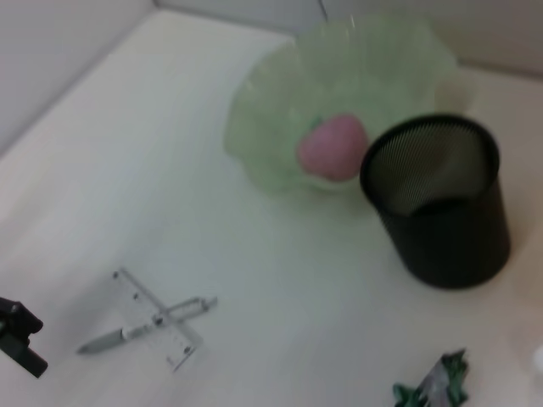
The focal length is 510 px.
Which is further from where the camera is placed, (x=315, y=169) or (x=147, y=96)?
(x=147, y=96)

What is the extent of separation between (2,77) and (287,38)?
420mm

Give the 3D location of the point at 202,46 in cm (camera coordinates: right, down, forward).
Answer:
(-10.5, -22.3, 72.5)

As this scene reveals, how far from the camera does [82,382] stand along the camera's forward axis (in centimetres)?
46.4

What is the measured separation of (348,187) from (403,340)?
0.152 meters

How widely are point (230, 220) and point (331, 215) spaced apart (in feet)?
0.349

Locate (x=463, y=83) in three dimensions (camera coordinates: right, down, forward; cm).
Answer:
(17.2, -11.2, 47.7)

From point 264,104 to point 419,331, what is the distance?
277 mm

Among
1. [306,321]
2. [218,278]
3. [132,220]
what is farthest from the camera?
[132,220]

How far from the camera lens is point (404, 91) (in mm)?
491

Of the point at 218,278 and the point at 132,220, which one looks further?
the point at 132,220

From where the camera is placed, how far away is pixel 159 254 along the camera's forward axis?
518 mm

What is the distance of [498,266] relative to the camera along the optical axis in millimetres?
363

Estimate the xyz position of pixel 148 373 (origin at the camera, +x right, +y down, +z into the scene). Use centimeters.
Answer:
(-10.9, 14.4, 44.1)

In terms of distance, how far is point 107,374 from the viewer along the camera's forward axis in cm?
45.8

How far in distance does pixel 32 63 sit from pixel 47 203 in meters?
0.248

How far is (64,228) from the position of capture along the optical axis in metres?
0.607

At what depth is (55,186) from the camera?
0.668m

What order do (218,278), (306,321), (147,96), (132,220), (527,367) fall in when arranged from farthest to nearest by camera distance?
(147,96)
(132,220)
(218,278)
(306,321)
(527,367)

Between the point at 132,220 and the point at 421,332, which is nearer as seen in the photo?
the point at 421,332

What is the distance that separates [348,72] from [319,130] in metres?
0.119

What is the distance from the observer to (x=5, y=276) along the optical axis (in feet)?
1.967

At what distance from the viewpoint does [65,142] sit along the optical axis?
0.724 meters
